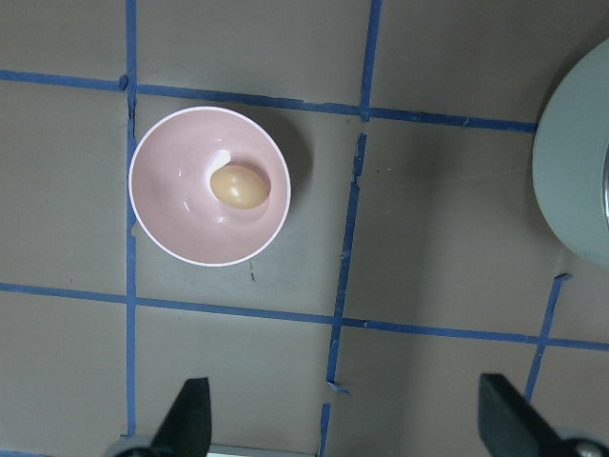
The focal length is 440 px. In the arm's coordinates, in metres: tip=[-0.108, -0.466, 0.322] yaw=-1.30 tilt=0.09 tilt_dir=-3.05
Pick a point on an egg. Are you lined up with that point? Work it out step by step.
Egg: pixel (238, 186)
Spot straight below the gripper: (325, 220)
Error right in the image ≈ -0.086 m
Error up in the image ≈ 0.045 m
Image right, in the arm's axes = (cos(yaw), sin(yaw)) = (cos(-1.30), sin(-1.30)) = (0.267, -0.964)
Image up, in the arm's axes = (-sin(yaw), cos(yaw)) = (0.964, 0.267)
Move = error right × image right + error up × image up = -0.086 × (0.267, -0.964) + 0.045 × (0.964, 0.267) = (0.020, 0.095) m
New position = tip + move = (-0.108, -0.466) + (0.020, 0.095) = (-0.088, -0.371) m
Length of the move = √(0.020² + 0.095²) = 0.097 m
Lined up (within 0.02 m)? 0.097 ≥ 0.02, so no
